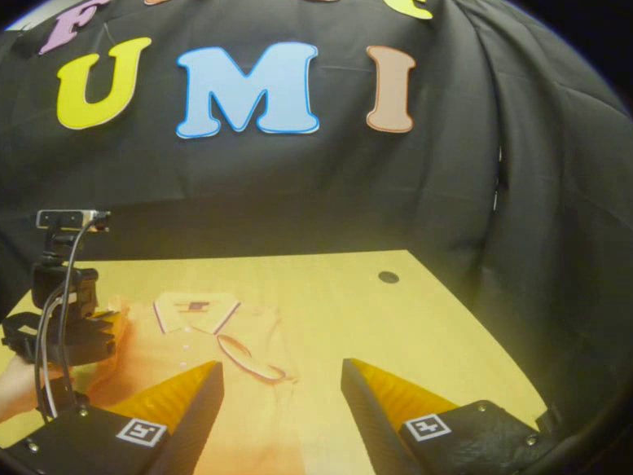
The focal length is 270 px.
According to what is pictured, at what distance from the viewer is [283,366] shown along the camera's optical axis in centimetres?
35.1

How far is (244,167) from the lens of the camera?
1.983 feet

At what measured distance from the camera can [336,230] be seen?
726 mm

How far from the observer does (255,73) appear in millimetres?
511

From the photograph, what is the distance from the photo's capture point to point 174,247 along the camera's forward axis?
63.0 centimetres

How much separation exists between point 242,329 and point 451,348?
15.59 inches

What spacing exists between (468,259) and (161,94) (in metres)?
1.059

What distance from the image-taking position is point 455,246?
2.477 feet

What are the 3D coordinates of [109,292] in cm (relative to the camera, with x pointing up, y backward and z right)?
(-13.6, -43.9, -46.2)

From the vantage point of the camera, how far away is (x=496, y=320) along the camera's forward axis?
0.646m

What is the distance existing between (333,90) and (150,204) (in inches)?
22.86

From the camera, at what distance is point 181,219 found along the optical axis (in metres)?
0.609

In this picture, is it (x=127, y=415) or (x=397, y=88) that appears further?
(x=397, y=88)

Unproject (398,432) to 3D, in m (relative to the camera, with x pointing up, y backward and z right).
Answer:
(-0.078, -0.066, 0.034)

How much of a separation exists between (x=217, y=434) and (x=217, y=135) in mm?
673

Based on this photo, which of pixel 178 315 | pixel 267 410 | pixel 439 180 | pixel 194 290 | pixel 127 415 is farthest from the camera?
pixel 439 180

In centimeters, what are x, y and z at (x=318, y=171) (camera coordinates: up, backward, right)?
(19.2, -65.1, 0.8)

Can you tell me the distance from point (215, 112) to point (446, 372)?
0.787 metres

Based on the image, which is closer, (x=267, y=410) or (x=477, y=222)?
(x=267, y=410)

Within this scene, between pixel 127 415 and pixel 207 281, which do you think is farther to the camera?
pixel 207 281

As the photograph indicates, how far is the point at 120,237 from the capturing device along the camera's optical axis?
576 millimetres

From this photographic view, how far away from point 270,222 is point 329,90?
1.399 feet

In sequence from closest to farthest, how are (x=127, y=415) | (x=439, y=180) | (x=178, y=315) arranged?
(x=127, y=415)
(x=178, y=315)
(x=439, y=180)
